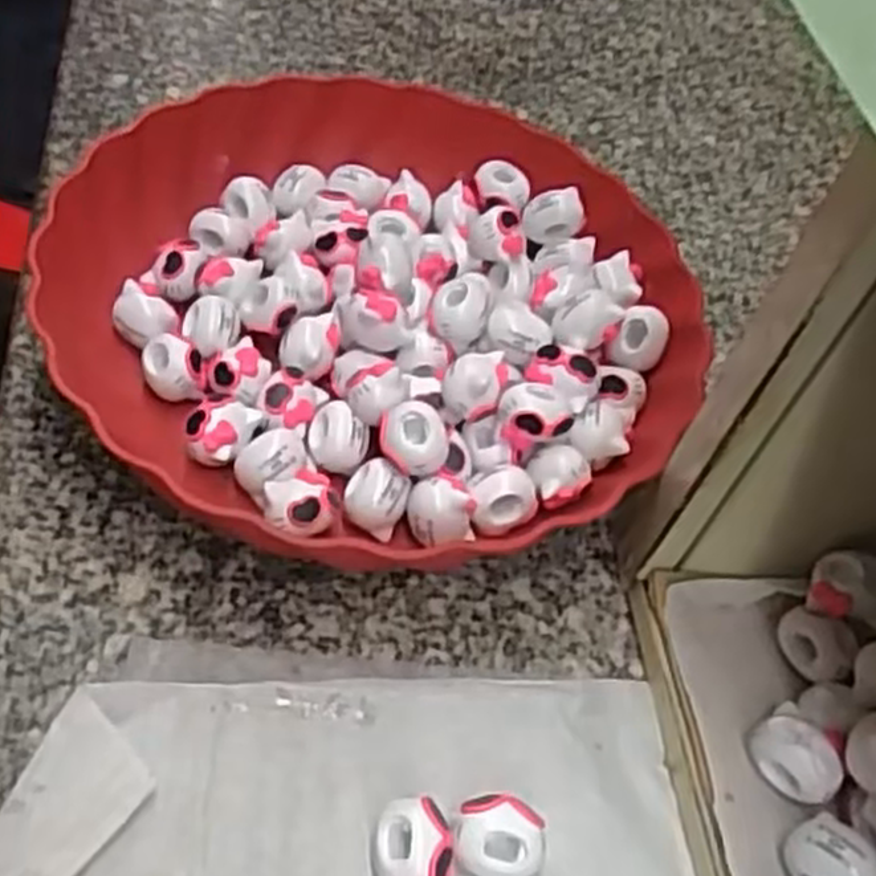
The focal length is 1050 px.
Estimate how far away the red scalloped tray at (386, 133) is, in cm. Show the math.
Edges: (31, 321), (708, 325)
True size ≈ 26.4 cm
Size in pixels = √((708 − 31)² + (325 − 321)²) = 677 px
Distance = focal length × true size / size in pixels = 1050 × 26.4 / 677 = 40.9 cm
